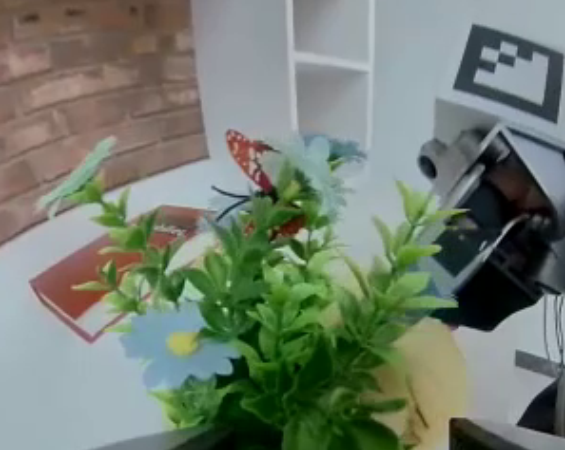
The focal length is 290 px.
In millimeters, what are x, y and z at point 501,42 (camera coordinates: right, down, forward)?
(104, -101, 113)

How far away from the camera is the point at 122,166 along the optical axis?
1.889 ft

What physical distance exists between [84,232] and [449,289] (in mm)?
520

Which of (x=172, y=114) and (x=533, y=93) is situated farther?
(x=172, y=114)

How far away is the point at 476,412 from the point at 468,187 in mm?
165

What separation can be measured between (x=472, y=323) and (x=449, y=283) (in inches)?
2.91

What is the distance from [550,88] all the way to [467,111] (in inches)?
1.84

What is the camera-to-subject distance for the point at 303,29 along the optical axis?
0.670 m

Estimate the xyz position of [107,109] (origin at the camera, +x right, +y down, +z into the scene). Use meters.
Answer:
(-0.336, -0.228, 0.529)

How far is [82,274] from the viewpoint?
0.340 metres

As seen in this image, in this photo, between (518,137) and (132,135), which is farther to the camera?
(132,135)

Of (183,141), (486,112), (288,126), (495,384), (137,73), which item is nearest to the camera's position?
(486,112)

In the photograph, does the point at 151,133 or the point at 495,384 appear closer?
the point at 495,384

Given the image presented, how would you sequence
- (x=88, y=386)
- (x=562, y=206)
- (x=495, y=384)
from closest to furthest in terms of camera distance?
(x=562, y=206) < (x=495, y=384) < (x=88, y=386)

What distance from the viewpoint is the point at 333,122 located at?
2.348ft

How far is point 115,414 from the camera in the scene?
0.194 m

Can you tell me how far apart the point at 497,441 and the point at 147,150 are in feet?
2.274

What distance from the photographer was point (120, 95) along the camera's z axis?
0.544 meters

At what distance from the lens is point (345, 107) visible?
68.0cm

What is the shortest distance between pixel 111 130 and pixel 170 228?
28.2 cm

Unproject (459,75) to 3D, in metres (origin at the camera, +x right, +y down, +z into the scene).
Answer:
(0.079, -0.076, 0.117)

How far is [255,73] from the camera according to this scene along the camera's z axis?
0.479m

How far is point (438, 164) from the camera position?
0.167 metres
